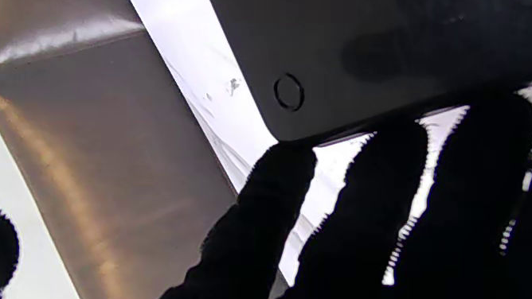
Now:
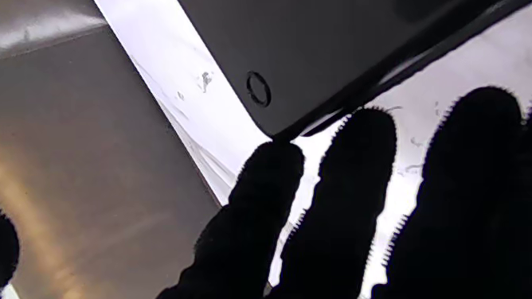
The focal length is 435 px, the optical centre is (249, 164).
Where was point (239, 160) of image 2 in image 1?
[254, 159]
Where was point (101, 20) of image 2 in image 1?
[140, 25]
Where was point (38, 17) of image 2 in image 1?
[85, 21]
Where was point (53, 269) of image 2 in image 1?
[93, 242]
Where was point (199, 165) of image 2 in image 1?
[221, 159]
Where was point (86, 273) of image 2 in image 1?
[120, 247]
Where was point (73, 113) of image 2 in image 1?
[113, 107]
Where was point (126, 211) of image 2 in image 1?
[155, 196]
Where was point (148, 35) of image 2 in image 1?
[183, 42]
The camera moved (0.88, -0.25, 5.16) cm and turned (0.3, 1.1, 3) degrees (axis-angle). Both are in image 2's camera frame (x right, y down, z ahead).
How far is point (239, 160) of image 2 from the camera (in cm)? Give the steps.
Match in image 1: (254, 159)
Lens distortion: small
With the camera's turn undone = (254, 159) rotated by (-0.3, -1.1, -3) degrees = (245, 161)
Shift in x = 245 - 239 = 6 px, too small to triangulate
Depth by eye: about 35.3 cm
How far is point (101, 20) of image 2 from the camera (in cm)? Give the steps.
Match in image 1: (140, 25)
Lens distortion: small
With the camera's turn undone = (140, 25) rotated by (-0.3, -1.1, -3) degrees = (124, 33)
Shift in x = 124 - 101 = 23 px
Pixels from centre = 124 - 249 = -125 px
Depth = (focal length * move right - pixels from centre * move ahead) / shift = (435 * 0.88 - (-125) * 5.16) / 23 = (382.8 - (-645)) / 23 = 1027.8 / 23 = 44.7 cm
